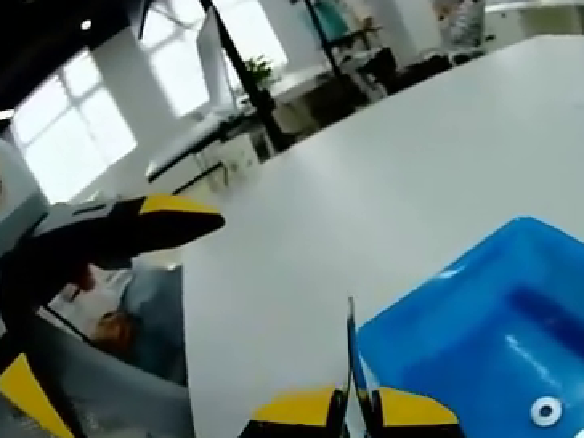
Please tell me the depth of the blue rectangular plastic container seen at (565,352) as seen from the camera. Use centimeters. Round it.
~13 centimeters
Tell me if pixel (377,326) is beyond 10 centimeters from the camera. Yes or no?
yes
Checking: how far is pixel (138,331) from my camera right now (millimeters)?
~706 millimeters
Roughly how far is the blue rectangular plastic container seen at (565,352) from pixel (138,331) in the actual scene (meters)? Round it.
~0.79 meters
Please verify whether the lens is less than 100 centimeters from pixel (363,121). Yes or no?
yes
